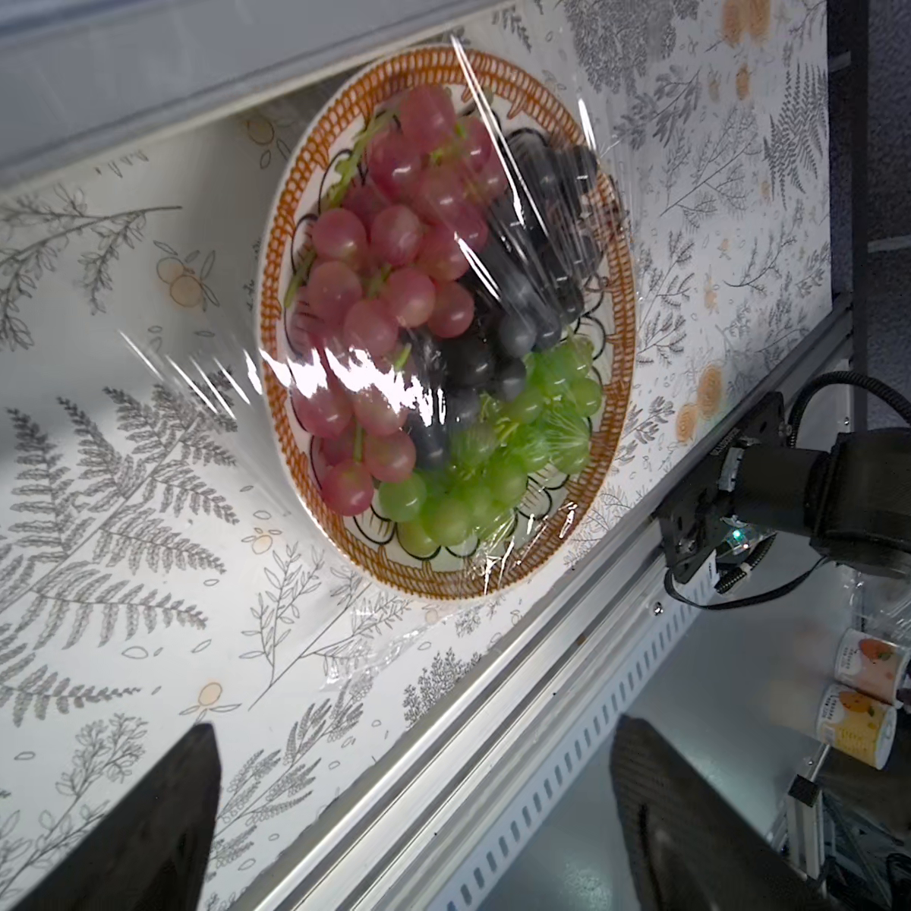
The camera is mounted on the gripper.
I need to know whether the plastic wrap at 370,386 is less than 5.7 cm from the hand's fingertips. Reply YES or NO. NO
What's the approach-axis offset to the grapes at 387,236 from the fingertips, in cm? The grapes at 387,236 is 12 cm ahead.
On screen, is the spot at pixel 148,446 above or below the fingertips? In the camera image, the spot at pixel 148,446 is above the fingertips.
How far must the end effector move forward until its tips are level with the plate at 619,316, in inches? Around 8 in to go.
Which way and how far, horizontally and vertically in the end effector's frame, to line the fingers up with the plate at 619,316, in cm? The gripper should go 11 cm to the right and 3 cm up.
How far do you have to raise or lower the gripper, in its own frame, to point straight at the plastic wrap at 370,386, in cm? Go 3 cm up.
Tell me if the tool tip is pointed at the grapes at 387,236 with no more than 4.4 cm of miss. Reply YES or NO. NO
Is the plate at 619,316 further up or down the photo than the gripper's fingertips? The plate at 619,316 is further up in the photo.
